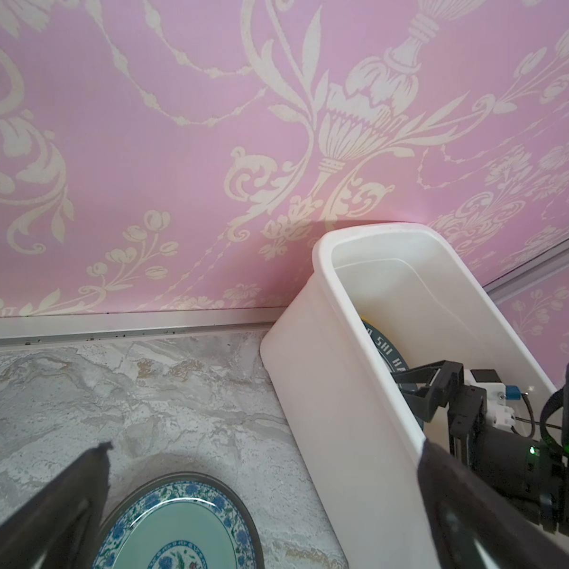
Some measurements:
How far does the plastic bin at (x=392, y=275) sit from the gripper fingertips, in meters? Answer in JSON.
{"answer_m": 0.387}

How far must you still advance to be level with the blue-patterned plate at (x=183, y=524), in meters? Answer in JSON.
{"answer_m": 0.101}

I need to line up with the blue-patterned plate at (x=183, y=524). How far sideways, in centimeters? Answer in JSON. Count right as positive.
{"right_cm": -6.9}

